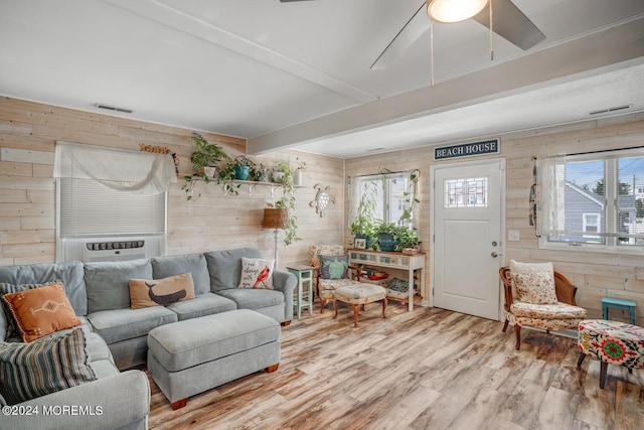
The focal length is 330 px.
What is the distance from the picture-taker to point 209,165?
4.33 m

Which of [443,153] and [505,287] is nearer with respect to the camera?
[505,287]

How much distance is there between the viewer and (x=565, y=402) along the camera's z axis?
2471mm

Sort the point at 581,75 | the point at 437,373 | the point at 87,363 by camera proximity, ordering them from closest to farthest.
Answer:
the point at 87,363 < the point at 581,75 < the point at 437,373

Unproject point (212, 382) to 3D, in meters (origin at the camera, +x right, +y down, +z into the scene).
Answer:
(-0.83, 1.27, 2.52)

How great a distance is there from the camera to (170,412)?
91.4 inches

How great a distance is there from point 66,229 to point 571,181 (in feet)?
17.9

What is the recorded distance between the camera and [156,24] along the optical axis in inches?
75.3

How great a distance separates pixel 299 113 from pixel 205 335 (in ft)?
7.64

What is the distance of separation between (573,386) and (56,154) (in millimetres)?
5106

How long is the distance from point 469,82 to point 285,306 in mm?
3066

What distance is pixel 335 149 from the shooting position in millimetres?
5270

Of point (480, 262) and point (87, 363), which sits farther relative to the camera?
point (480, 262)

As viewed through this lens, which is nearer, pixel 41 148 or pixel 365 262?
pixel 41 148

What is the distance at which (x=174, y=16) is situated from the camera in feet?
5.83

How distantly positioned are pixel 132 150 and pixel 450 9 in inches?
141

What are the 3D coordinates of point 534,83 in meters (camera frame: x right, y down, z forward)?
(1.36, -0.84, 2.11)

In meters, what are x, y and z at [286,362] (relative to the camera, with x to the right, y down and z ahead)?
(-0.34, 1.38, 3.11)

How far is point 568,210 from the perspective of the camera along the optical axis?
3750 mm

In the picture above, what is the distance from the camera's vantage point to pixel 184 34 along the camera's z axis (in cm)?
201

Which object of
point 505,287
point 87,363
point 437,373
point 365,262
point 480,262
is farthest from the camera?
point 365,262

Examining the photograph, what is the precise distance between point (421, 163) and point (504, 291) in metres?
2.12

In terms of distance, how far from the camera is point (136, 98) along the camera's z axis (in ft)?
10.2
